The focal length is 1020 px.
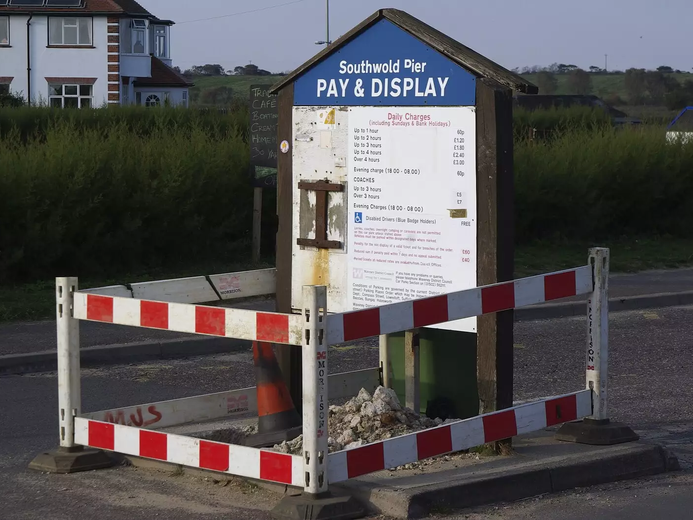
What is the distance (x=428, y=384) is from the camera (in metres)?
6.28

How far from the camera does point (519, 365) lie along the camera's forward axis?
916 cm

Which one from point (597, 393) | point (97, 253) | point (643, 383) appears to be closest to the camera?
point (597, 393)

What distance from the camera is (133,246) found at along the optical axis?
13743mm

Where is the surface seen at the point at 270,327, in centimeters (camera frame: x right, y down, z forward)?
(-35, 31, 475)

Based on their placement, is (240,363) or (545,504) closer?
(545,504)

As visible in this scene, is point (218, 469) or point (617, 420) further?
point (617, 420)

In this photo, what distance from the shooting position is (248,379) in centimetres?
859

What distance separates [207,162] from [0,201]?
2.98m

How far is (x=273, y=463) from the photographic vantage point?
4.80 m

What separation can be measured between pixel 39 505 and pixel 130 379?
3.47 metres

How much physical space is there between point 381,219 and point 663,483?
2163mm

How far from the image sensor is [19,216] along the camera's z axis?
13.0m

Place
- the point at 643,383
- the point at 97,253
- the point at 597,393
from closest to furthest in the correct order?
the point at 597,393 → the point at 643,383 → the point at 97,253

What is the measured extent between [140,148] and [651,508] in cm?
1085

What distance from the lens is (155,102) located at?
2805 cm

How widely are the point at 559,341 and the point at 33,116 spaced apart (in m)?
15.0

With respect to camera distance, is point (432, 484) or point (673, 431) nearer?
point (432, 484)

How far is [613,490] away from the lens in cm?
542

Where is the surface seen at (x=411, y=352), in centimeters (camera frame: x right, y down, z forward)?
(39, 56, 616)

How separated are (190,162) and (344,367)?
6093mm

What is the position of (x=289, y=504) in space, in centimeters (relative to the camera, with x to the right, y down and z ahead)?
(-27, 113, 473)

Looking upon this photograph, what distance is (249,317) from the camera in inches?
191
